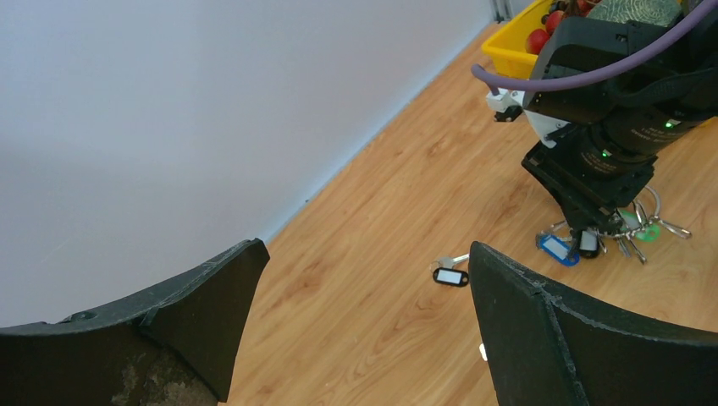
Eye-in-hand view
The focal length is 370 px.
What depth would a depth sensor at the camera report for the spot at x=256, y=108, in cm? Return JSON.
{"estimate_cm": 61.8}
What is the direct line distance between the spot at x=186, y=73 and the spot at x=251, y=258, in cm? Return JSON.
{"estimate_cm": 50.7}
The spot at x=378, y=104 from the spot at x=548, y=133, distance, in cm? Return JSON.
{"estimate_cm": 44.9}
